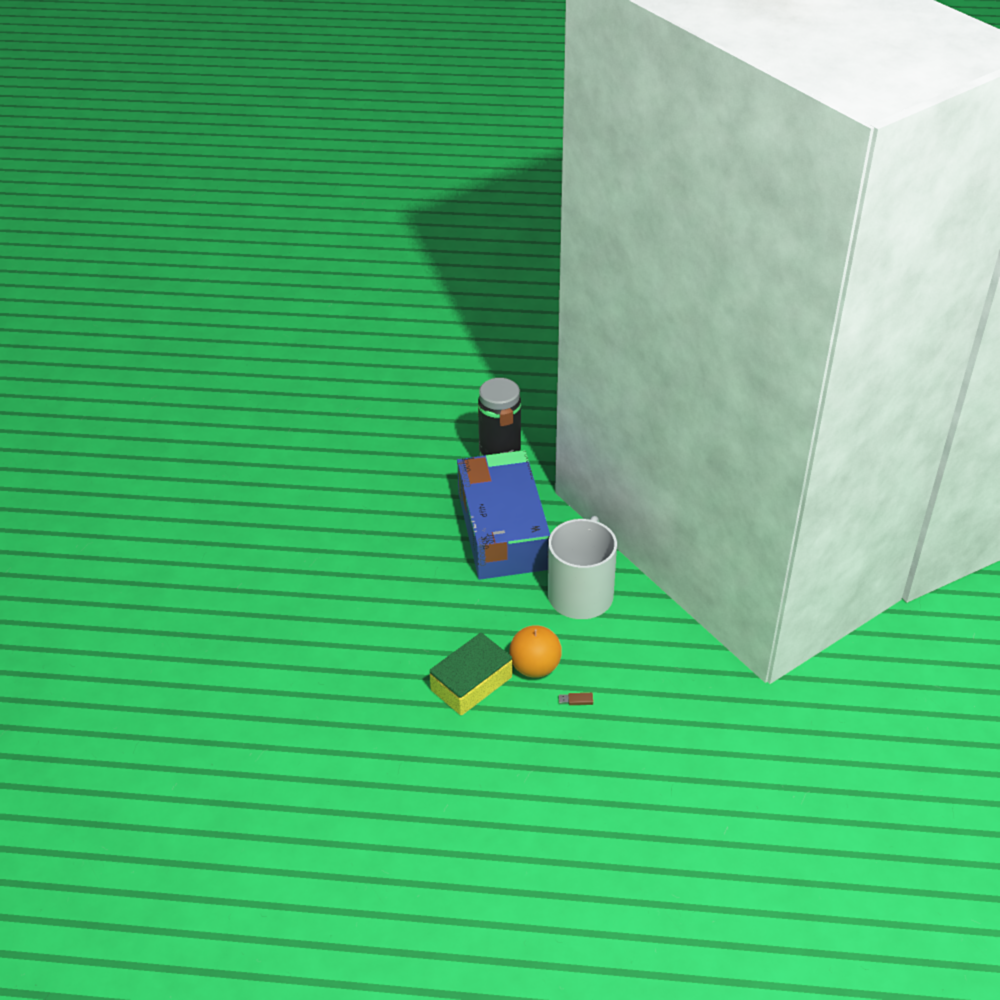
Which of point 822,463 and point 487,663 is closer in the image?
point 822,463

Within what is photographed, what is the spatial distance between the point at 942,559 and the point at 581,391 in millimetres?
515

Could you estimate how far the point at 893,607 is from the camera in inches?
71.21

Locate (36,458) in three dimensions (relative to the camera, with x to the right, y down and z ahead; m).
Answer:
(-0.686, -0.061, 2.042)

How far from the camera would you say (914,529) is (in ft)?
5.631

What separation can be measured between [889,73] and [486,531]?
80.0 cm

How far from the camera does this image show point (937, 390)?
1540mm

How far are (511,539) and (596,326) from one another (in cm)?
30.8

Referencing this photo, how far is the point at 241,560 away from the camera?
1.885 meters

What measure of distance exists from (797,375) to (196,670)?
838mm

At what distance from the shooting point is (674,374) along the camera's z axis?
5.252ft

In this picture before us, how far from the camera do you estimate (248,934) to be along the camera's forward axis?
1481 millimetres

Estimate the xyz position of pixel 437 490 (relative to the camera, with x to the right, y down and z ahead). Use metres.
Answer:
(-0.090, -0.014, 1.981)

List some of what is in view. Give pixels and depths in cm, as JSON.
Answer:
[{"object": "box", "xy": [503, 515], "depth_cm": 184.7}, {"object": "sponge", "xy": [471, 673], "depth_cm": 168.6}]

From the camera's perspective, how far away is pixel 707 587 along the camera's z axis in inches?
68.46

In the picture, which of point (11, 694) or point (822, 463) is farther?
point (11, 694)

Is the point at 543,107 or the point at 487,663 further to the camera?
the point at 543,107

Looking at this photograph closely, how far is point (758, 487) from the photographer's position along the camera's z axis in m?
1.557
